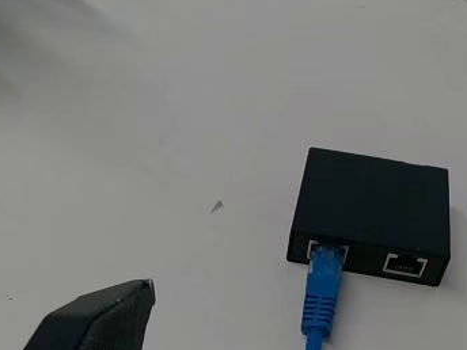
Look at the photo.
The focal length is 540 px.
1. How broad is the small black box in cm? Roughly is fine.
5 centimetres.
2. Looking at this photo, what's the depth of the small black box in cm? Roughly is fine.
19 centimetres.
